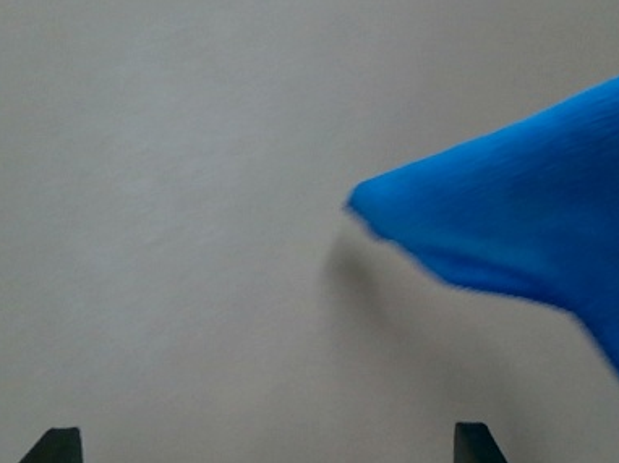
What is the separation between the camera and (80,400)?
0.313 metres

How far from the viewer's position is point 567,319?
1.253ft

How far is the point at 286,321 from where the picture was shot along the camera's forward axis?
344mm

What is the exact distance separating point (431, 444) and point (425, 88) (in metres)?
0.212

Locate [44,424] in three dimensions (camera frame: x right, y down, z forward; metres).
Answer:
(-0.128, 0.093, 0.307)

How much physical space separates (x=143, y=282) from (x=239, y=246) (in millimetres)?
54

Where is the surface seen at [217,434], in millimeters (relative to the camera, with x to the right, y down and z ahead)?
(-46, 103, 324)

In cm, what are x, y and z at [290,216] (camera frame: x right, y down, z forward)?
(-1.0, -0.9, 35.7)

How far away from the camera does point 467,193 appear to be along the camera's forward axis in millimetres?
225

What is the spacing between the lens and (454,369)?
360 millimetres

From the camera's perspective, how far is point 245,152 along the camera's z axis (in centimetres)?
35.8

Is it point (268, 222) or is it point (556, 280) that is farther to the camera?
point (268, 222)

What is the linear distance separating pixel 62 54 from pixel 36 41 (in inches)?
0.62

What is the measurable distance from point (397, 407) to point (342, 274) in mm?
78

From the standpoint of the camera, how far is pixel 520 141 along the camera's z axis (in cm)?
20.2

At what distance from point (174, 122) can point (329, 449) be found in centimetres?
19.7

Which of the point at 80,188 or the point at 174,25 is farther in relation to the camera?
the point at 174,25

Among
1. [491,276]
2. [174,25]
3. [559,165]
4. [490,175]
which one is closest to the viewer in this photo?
[559,165]

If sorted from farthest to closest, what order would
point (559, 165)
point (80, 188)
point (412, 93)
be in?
point (412, 93) > point (80, 188) > point (559, 165)

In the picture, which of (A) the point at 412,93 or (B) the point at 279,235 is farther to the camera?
(A) the point at 412,93

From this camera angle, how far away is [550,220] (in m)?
0.204

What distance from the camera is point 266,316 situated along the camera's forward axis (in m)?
0.342

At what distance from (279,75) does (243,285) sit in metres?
0.128
